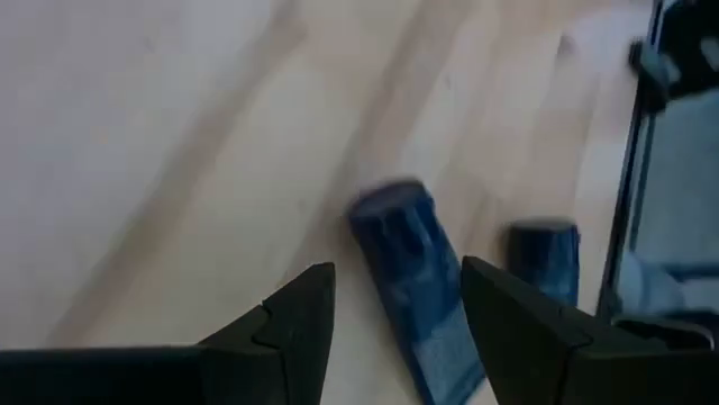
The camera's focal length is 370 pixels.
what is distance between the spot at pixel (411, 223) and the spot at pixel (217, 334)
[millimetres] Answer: 77
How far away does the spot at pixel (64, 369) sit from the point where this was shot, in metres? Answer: 0.036
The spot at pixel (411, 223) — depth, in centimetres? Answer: 12.6
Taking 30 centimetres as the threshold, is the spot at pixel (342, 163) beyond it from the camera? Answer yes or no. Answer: No.
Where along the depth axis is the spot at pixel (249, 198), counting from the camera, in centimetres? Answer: 12.1
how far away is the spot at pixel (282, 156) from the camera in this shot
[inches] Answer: 5.1
